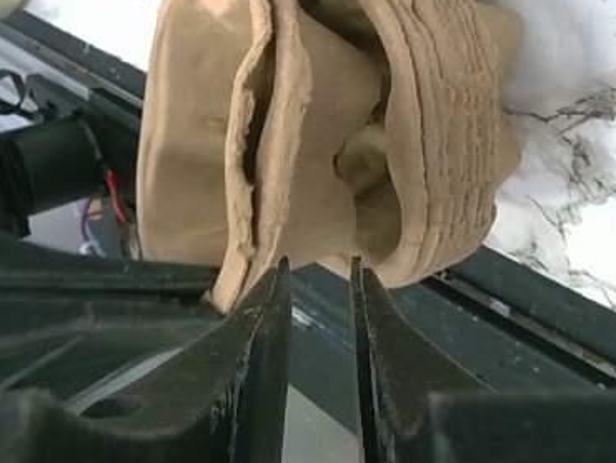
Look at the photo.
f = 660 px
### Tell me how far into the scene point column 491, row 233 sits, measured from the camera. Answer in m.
It's about 0.272 m away.

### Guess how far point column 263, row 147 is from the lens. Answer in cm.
It's 15.8 cm away.

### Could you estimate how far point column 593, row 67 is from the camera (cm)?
It's roughly 21.6 cm from the lens.

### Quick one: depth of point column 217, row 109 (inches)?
About 9.2 in from the camera.

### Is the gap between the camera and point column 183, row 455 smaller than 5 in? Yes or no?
Yes

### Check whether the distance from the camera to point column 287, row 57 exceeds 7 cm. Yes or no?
Yes

